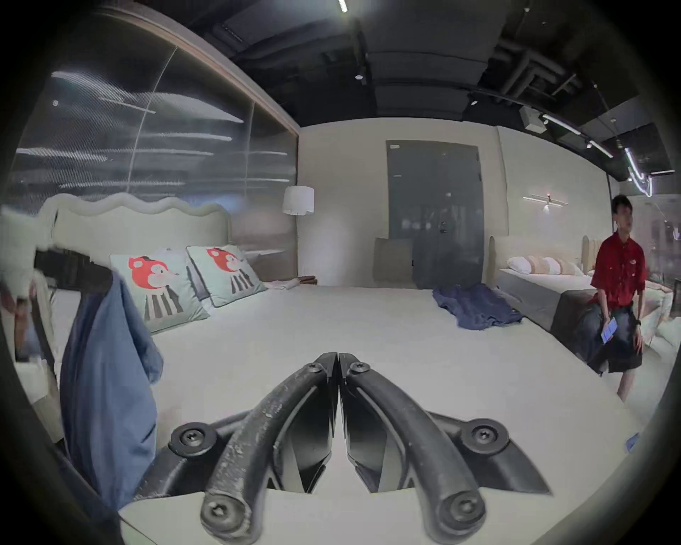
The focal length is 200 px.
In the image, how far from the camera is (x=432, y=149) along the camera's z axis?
237.1 cm

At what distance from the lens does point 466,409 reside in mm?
272

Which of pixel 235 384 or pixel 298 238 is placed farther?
pixel 298 238

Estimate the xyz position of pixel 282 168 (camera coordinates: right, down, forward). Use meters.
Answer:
(-0.801, -1.440, 2.469)

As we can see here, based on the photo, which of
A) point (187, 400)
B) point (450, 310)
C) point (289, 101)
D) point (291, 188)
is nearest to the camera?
point (187, 400)

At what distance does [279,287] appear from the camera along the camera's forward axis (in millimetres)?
1264

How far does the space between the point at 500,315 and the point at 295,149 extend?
130.65 inches

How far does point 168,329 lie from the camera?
22.59 inches

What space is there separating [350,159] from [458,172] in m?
1.586

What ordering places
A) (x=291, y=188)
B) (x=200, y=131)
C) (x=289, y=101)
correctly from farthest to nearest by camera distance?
(x=289, y=101) > (x=291, y=188) > (x=200, y=131)

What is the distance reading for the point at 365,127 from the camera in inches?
99.45

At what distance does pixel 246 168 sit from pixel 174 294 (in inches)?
65.59

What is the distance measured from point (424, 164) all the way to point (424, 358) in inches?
111.13

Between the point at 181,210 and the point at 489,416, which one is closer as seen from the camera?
the point at 489,416

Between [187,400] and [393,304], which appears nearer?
[187,400]

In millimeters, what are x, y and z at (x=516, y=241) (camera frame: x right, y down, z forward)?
(2499, -451, 2117)

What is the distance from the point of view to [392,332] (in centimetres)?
63.7

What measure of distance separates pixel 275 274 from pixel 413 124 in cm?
295.5

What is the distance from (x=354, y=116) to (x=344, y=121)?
18.0cm

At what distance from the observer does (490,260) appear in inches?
93.36

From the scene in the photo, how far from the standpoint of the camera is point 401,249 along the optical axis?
1.855 metres

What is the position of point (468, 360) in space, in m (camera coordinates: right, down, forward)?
(0.337, 0.231, 0.431)

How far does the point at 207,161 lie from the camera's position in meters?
1.265
